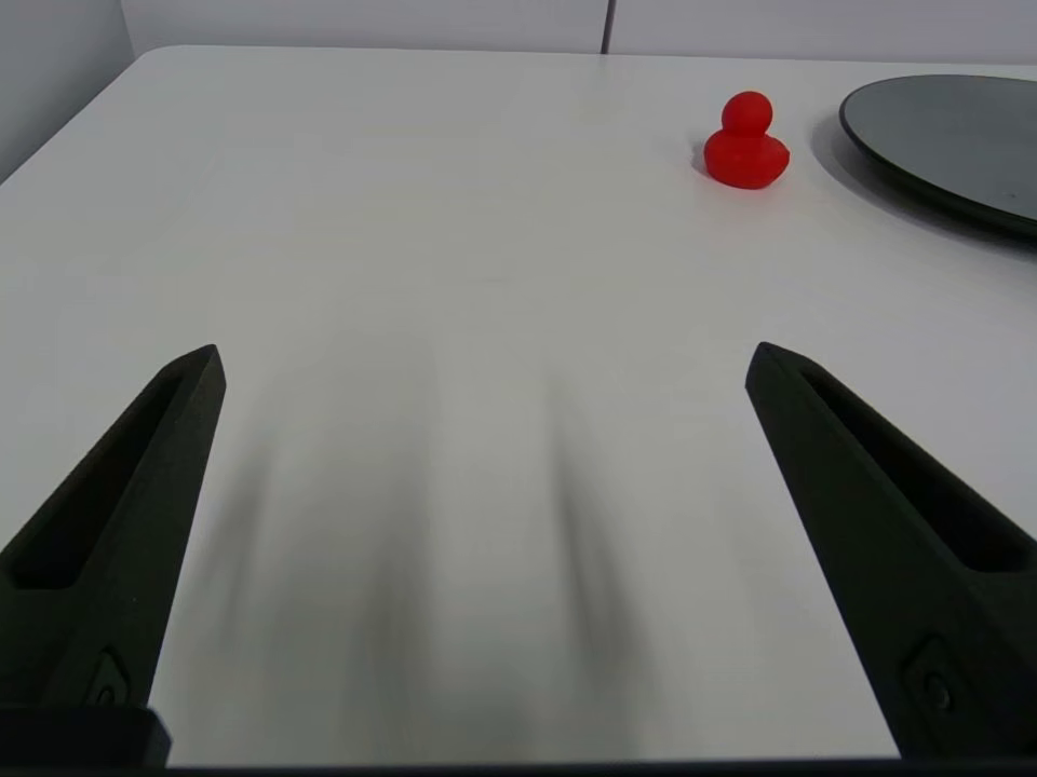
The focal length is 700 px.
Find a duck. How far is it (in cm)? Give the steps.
Location: (744, 147)
Edges: (721, 127), (788, 163)
Span in pixels = sqrt((788 - 721)^2 + (163 - 127)^2) = 76 px
Physical span ≈ 4.2 cm
Depth = focal length * physical span / span in pixels = 700 * 4.2 / 76 = 38.7 cm
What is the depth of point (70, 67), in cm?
48.9
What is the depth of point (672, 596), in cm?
20.2
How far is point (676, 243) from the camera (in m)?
0.349
